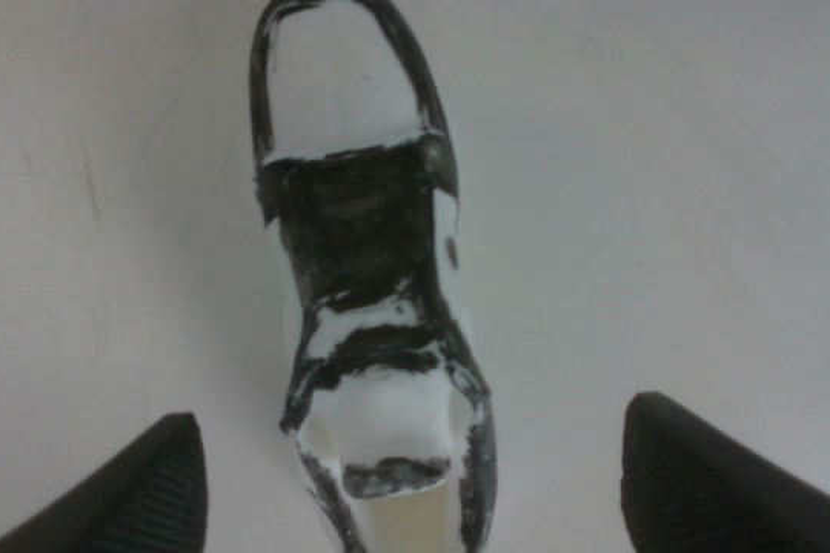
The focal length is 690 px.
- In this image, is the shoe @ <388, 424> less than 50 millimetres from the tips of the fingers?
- Yes
